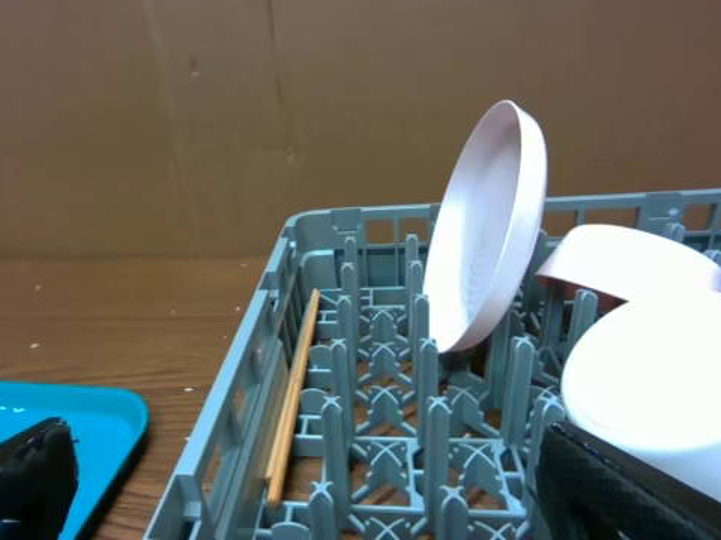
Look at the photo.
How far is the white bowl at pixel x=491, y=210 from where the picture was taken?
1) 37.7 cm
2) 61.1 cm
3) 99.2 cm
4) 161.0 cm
1) 37.7 cm
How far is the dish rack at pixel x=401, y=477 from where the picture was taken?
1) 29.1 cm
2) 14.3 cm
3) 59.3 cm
1) 29.1 cm
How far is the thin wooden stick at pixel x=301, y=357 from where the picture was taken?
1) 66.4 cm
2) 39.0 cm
2) 39.0 cm
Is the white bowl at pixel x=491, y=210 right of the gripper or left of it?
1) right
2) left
1) right
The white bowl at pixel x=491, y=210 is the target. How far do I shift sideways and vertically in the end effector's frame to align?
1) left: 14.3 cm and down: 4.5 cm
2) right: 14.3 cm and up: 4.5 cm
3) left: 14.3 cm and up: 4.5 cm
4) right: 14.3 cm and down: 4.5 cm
4) right: 14.3 cm and down: 4.5 cm
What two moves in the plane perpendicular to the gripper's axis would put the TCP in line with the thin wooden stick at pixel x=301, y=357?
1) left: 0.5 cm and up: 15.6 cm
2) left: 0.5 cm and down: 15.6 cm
2) left: 0.5 cm and down: 15.6 cm
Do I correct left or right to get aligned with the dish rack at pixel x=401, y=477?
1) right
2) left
1) right
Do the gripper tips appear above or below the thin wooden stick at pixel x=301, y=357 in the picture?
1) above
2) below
2) below
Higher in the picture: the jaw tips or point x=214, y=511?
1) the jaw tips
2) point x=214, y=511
1) the jaw tips
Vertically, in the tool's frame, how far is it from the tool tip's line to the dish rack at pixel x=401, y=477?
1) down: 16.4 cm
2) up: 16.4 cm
1) down: 16.4 cm
